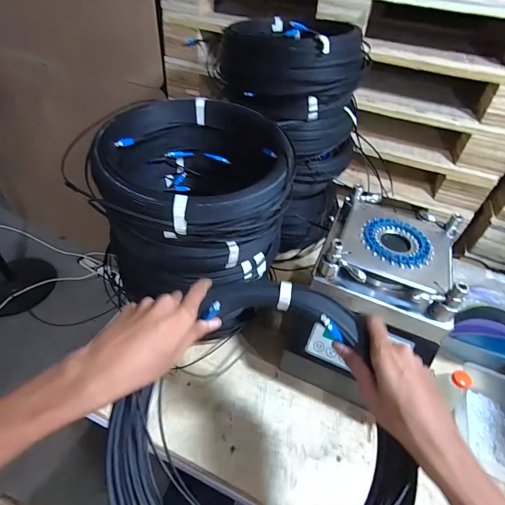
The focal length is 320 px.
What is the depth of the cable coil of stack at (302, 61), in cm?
71.7
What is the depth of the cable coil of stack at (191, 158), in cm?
51.4
